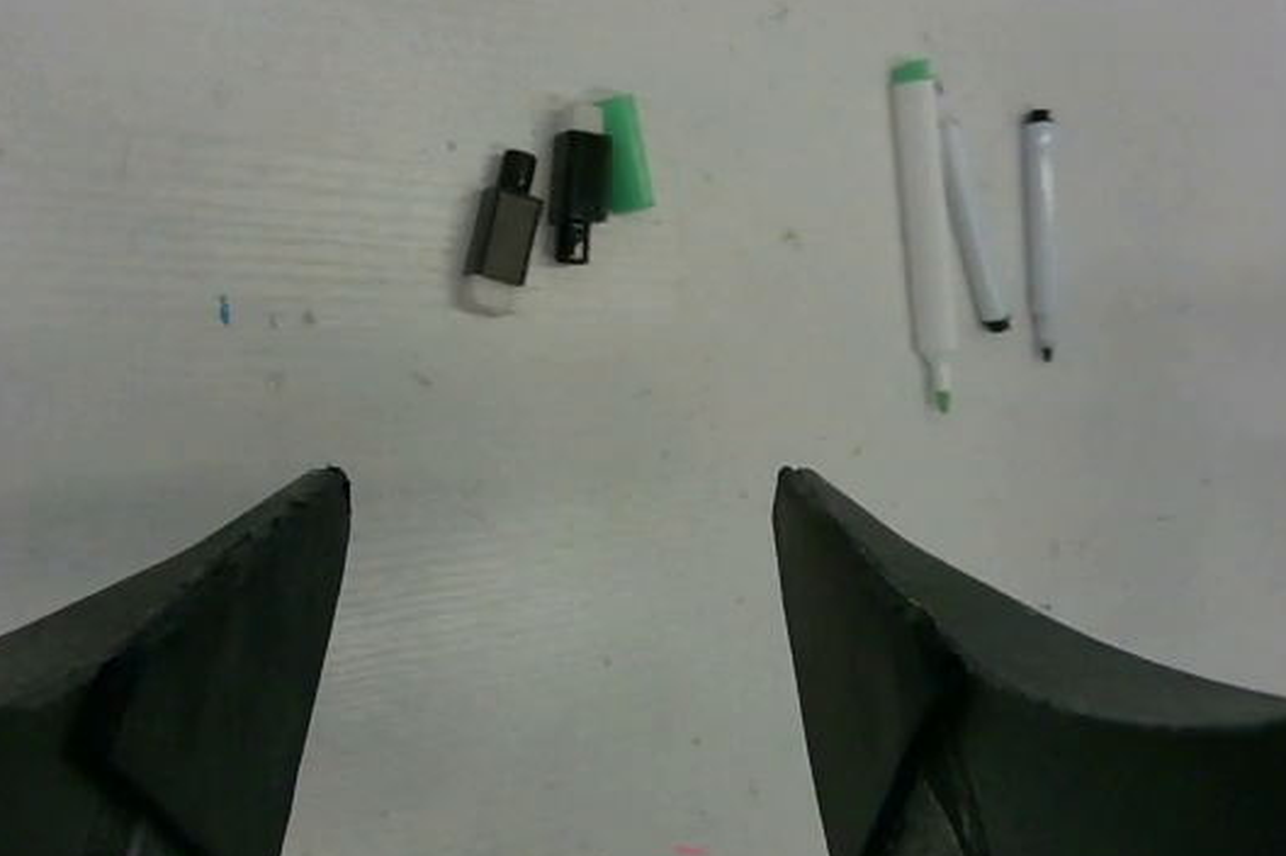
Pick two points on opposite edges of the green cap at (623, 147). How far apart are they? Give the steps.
Actual size ≈ 3.1 cm
Edges: (616, 93), (632, 211)
Size in the image = √((632 - 616)² + (211 - 93)²) = 119 px
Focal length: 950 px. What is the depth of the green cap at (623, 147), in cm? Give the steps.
Distance from the camera = focal length · actual size / size in the image = 950 · 3.1 / 119 = 24.7 cm
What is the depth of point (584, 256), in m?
0.244
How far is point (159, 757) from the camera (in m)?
0.084
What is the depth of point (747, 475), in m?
0.277
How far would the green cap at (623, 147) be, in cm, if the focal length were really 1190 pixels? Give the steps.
Distance from the camera = focal length · actual size / size in the image = 1190 · 3.1 / 119 = 31.0 cm
